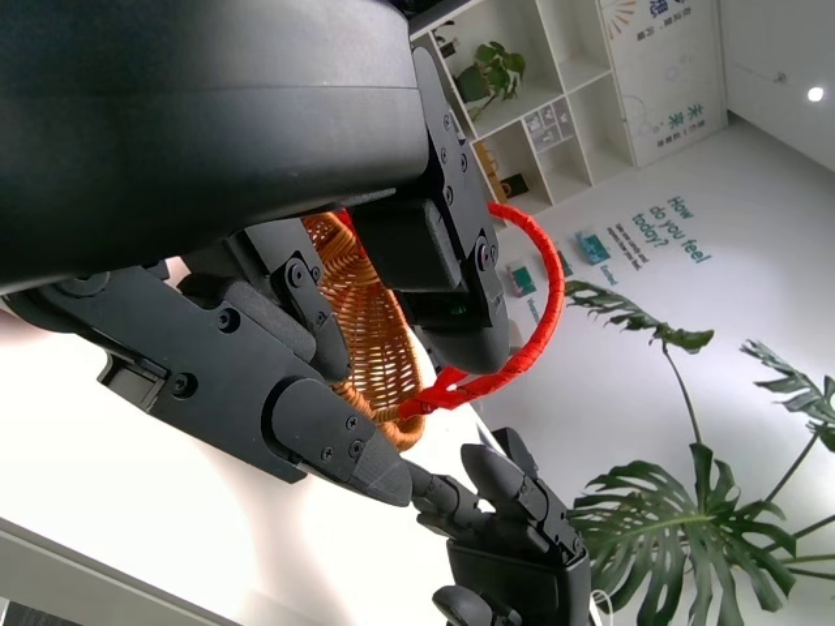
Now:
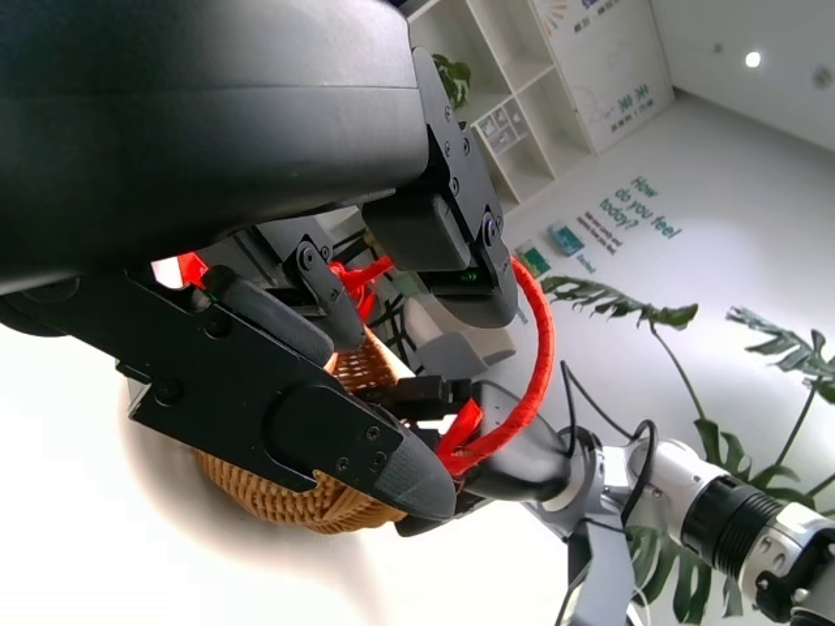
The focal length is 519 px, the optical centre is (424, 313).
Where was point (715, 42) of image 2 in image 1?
[778, 71]
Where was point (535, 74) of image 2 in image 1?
[590, 77]
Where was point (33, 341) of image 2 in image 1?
hidden
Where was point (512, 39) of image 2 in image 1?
[572, 38]
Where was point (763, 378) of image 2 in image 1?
[768, 414]
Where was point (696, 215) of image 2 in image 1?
[728, 244]
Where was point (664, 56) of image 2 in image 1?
[724, 78]
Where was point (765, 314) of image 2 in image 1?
[780, 352]
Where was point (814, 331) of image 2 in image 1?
[827, 378]
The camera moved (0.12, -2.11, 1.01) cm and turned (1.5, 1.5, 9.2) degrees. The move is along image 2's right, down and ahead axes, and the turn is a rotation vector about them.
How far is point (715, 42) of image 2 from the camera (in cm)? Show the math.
In image 1: (778, 71)
Lens distortion: small
Corrected for the turn = (778, 71) rotated by (-1.5, -1.5, -9.2) degrees = (714, 40)
Disparity in y = 40 - 42 = -2 px, too small to triangulate
Depth: about 316.5 cm
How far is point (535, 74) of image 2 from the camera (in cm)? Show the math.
In image 1: (590, 77)
Lens distortion: small
Corrected for the turn = (590, 77) rotated by (-1.5, -1.5, -9.2) degrees = (535, 73)
Disparity in y = 73 - 74 = -1 px, too small to triangulate
Depth: about 377.3 cm
